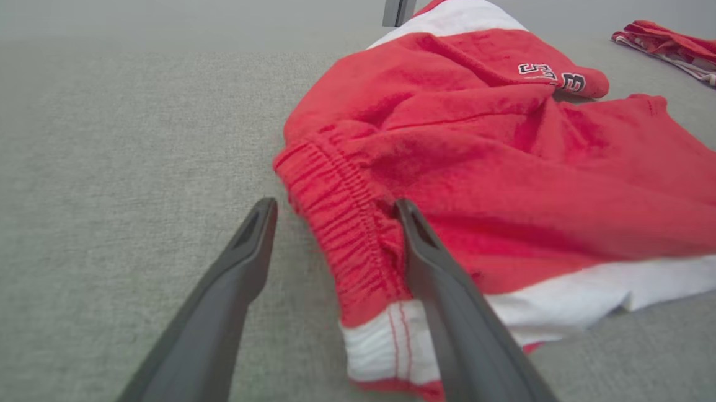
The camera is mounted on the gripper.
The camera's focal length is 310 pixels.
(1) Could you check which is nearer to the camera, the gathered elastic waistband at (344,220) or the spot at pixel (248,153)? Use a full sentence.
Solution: Checking the gathered elastic waistband at (344,220) against the spot at pixel (248,153), the one with less depth is the gathered elastic waistband at (344,220).
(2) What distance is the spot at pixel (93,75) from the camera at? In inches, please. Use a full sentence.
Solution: In camera coordinates, the spot at pixel (93,75) has a depth of 8.6 in.
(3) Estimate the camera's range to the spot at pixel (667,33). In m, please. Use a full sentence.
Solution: Along the camera's viewing axis, the spot at pixel (667,33) is 0.354 m out.
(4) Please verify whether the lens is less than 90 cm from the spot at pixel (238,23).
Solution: Yes
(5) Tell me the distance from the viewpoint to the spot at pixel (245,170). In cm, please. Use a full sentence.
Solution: The camera sees the spot at pixel (245,170) at a depth of 16.0 cm.
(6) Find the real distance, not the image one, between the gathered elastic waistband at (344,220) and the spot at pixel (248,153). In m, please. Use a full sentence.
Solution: Taking depth into account, the gathered elastic waistband at (344,220) and the spot at pixel (248,153) are 0.088 m apart.
